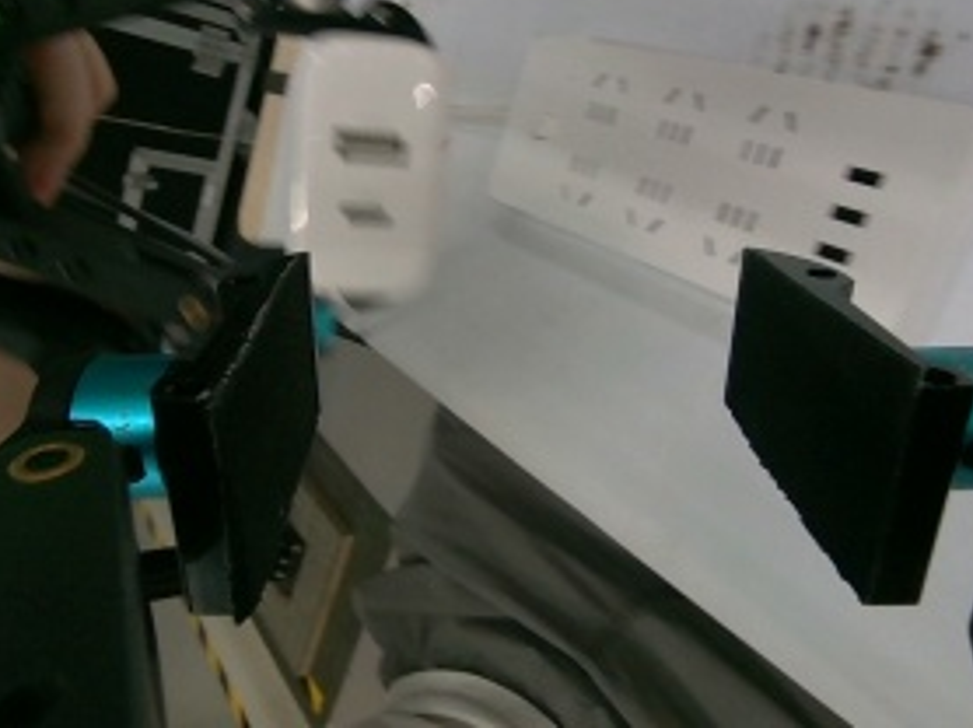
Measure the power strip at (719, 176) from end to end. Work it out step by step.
Physical size ≈ 20.9 cm
Endpoints: (505, 133), (972, 227)
Apparent size = √((972 - 505)² + (227 - 133)²) = 476 px
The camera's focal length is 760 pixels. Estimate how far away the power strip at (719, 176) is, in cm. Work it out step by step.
Distance = focal length × physical size / apparent size = 760 × 20.9 / 476 = 33.4 cm
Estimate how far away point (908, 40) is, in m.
0.28
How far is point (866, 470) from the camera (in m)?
0.08
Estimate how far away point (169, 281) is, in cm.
16.7
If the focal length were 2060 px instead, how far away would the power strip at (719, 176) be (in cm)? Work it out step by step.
Distance = focal length × physical size / apparent size = 2060 × 20.9 / 476 = 90.4 cm
